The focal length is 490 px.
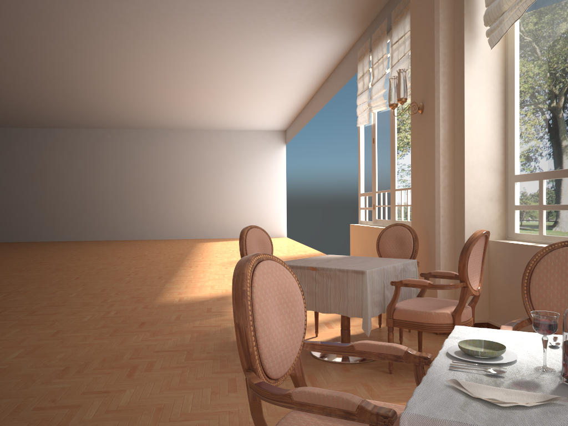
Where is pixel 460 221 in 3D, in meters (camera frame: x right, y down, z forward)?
(1.44, 0.02, 4.01)

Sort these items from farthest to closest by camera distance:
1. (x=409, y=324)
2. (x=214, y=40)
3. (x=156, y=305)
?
(x=214, y=40), (x=156, y=305), (x=409, y=324)

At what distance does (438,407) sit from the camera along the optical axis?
0.96 m

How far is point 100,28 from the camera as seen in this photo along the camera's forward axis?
789 centimetres

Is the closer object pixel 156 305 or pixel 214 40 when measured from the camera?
pixel 156 305

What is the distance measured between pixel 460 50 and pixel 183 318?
11.4ft

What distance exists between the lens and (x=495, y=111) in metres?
3.95

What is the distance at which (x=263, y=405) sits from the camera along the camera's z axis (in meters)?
2.67

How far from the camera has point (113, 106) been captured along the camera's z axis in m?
13.8

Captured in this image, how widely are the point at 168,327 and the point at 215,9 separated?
489cm

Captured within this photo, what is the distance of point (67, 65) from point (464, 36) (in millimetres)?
8472

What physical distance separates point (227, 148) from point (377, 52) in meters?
11.6

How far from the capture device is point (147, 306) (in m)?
5.46

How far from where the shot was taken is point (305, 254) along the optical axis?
11529 millimetres

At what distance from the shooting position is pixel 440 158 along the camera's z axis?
13.4 ft

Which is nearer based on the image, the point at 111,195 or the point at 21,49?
the point at 21,49

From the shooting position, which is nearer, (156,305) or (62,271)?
(156,305)

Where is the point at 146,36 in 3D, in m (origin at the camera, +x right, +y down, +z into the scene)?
(-2.32, -3.08, 8.29)

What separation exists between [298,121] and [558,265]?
45.5 ft

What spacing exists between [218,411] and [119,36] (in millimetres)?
7404

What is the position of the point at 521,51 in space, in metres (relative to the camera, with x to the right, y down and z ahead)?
(1.81, -1.28, 3.75)

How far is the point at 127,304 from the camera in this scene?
5.61 metres

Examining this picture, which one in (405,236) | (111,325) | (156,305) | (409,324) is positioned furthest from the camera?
(156,305)
